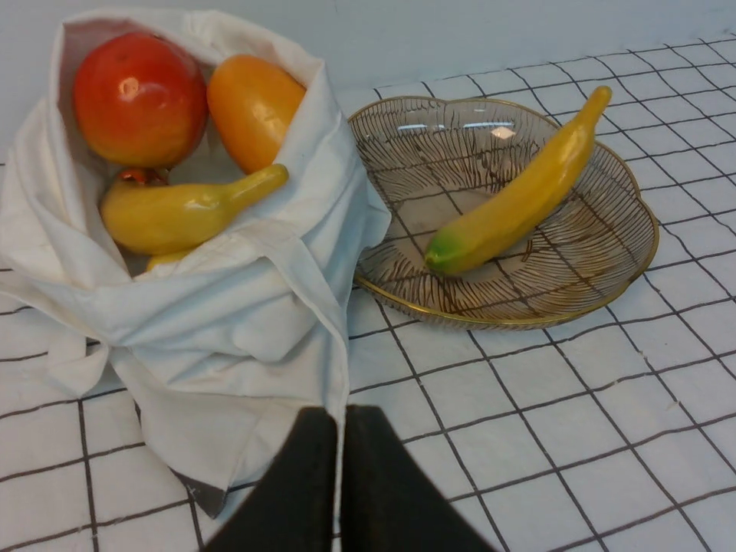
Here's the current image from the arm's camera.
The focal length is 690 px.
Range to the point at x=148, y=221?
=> It's about 35.0 cm away.
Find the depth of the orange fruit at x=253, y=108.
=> The depth is 37.7 cm.
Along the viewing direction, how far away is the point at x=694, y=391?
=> Roughly 43.2 cm.
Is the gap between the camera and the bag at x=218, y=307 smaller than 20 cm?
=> No
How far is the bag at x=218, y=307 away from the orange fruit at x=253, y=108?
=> Roughly 11.3 cm.
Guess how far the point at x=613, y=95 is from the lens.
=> I'd say 67.6 cm.
